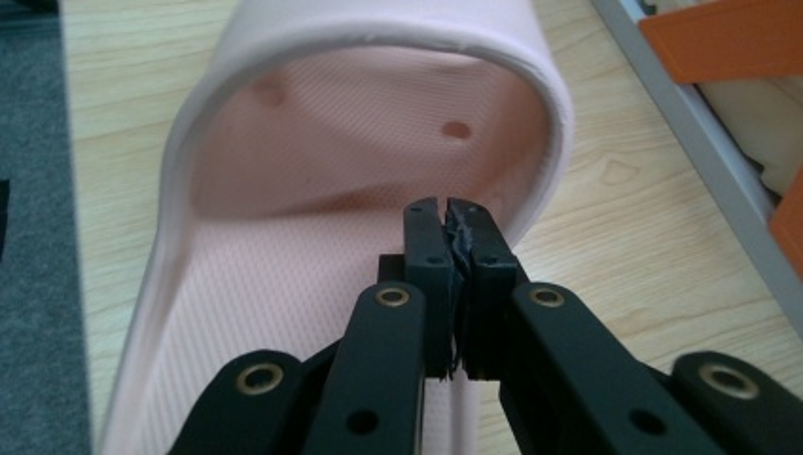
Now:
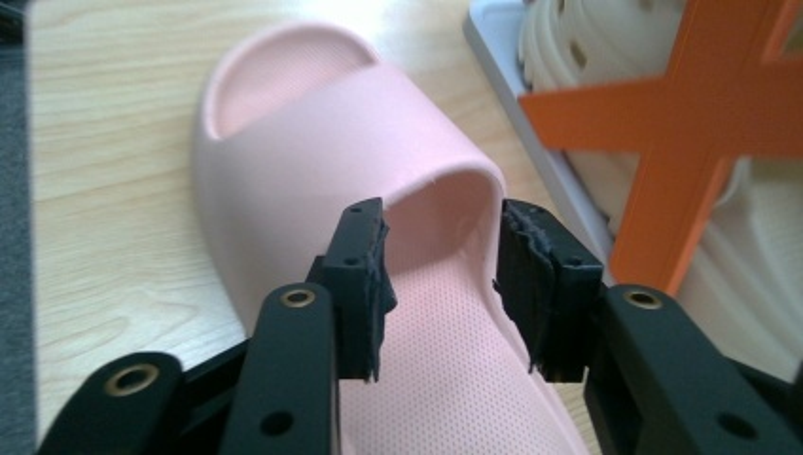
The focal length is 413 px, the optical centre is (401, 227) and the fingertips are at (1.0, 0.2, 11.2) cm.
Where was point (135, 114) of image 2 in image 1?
[187, 39]
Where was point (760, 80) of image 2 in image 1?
out of view
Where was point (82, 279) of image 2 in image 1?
[133, 234]
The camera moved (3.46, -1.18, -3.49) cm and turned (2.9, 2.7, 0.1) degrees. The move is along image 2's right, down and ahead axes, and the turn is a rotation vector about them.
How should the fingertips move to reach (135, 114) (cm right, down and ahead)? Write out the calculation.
Same point in image 1: (187, 39)
Lens distortion: small
With the camera's turn undone = (187, 39) rotated by (-2.9, -2.7, -0.1) degrees = (166, 60)
Disparity in y = 60 - 114 = -54 px
Pixels from centre = 60 - 227 = -167 px
Depth = (focal length × move down - pixels from centre × move ahead) / disparity = (413 × (-1.18) - (-167) × (-3.49)) / (-54) = (-487.34 - 582.83) / (-54) = -1070.17 / (-54) = 19.8 cm
Right of the camera ≈ -12.9 cm
Down from the camera ≈ -5.5 cm
Offset = (right, down, depth) - fingertips = (-12.9, -5.5, 19.8) - (1.0, 0.2, 11.2) = (-13.9, -5.7, 8.6) cm
Between the fingers? no
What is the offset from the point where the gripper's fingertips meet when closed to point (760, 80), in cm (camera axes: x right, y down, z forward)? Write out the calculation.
Same point in image 1: out of view, so can't triangulate
Depth ≈ 12.9 cm
Right of the camera = (x - centre x) × depth / focal length = (760 - 401) × 12.9 / 413 = 11.2 cm
Down from the camera = (y - centre y) × depth / focal length = (80 - 227) × 12.9 / 413 = -4.6 cm
Offset = (right, down, depth) - fingertips = (11.2, -4.6, 12.9) - (1.0, 0.2, 11.2) = (10.2, -4.8, 1.7) cm
Between the fingers? no
